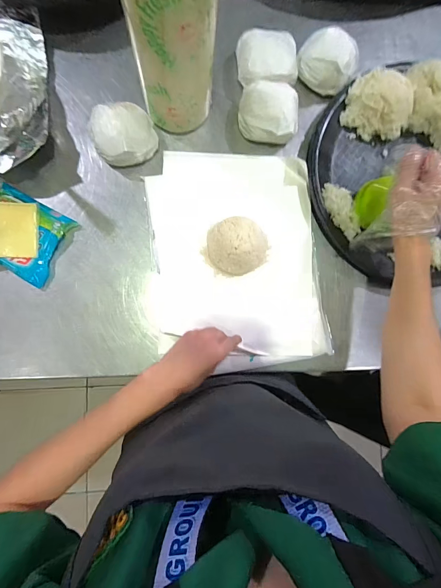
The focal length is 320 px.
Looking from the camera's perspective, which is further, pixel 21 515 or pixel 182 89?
pixel 182 89

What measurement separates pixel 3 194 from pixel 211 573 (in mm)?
501

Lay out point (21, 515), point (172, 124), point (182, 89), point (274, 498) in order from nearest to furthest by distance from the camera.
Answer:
point (274, 498) → point (21, 515) → point (182, 89) → point (172, 124)

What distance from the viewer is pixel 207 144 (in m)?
0.495

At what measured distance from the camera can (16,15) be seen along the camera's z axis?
471mm

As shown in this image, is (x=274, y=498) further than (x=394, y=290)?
No

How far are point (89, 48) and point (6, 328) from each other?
0.445m

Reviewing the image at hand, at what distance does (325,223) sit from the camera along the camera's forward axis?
19.21 inches

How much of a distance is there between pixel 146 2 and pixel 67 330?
0.402 m

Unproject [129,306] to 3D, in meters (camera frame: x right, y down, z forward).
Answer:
(-0.136, 0.019, 0.476)

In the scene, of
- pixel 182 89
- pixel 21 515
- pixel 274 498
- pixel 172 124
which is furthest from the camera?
pixel 172 124

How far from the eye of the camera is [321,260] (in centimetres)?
49.8

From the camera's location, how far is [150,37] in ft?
1.056

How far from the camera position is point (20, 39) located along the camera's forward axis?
467 mm

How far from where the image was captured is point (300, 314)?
0.485m

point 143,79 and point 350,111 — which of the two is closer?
point 143,79

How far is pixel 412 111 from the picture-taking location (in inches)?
19.07

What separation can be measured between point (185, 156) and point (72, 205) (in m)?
0.183

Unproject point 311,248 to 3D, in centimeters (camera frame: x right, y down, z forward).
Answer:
(14.1, -6.9, 49.3)

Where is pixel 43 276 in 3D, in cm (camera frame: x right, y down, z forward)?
(-25.7, -2.6, 46.4)

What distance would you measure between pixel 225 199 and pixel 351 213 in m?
0.193

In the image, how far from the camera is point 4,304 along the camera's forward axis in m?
0.471

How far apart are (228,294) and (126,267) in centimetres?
15.6
